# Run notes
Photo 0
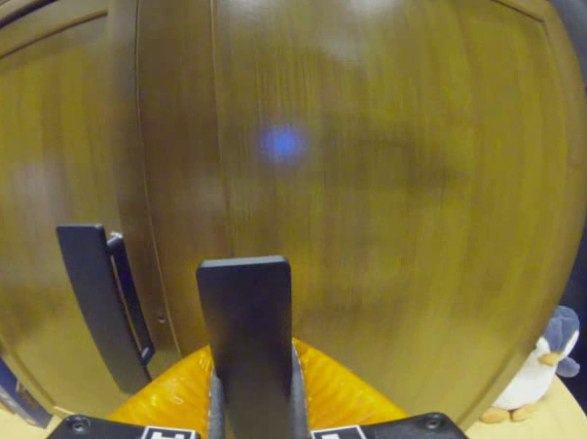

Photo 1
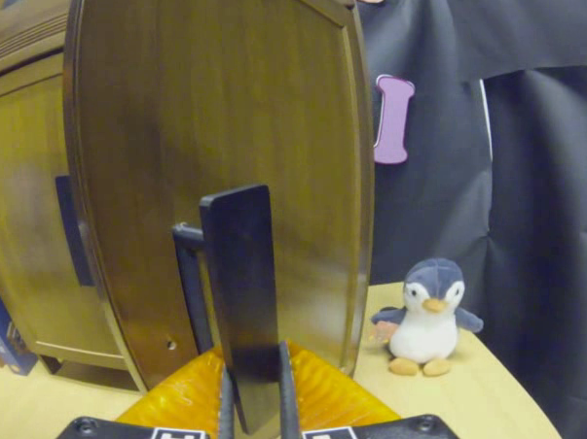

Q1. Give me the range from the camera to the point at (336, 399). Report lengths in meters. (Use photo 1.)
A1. Approx. 0.088m

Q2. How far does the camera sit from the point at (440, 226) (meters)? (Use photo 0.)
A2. Approx. 0.153m

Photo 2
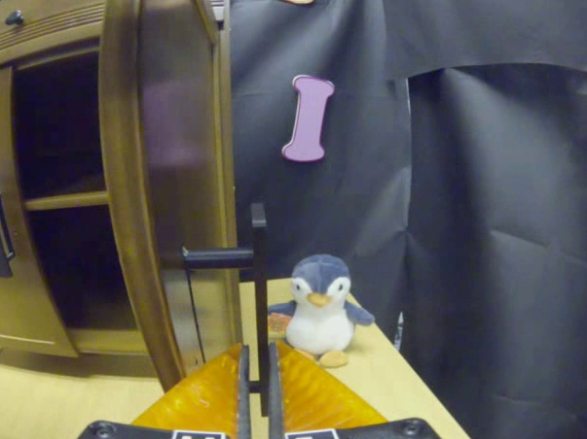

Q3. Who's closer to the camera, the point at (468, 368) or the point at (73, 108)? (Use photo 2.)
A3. The point at (73, 108)

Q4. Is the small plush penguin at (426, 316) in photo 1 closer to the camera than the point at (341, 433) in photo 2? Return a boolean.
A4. False

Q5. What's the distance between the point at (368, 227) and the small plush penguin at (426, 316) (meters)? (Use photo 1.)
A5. Approx. 0.252m

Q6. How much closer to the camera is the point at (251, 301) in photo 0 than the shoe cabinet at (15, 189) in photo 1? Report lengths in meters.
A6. 0.184m

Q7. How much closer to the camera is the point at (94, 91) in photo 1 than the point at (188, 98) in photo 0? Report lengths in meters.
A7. 0.032m

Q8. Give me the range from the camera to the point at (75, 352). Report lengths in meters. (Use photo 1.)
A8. Approx. 0.378m

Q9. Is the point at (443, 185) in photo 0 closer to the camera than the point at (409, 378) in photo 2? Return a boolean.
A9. True

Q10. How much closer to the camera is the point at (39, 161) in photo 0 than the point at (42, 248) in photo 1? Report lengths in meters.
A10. 0.180m

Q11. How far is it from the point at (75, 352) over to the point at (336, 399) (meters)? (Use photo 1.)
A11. Approx. 0.504m

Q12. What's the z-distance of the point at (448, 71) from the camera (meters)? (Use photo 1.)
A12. Approx. 0.875m

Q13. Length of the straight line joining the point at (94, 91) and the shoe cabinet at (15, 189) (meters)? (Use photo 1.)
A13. Approx. 0.348m

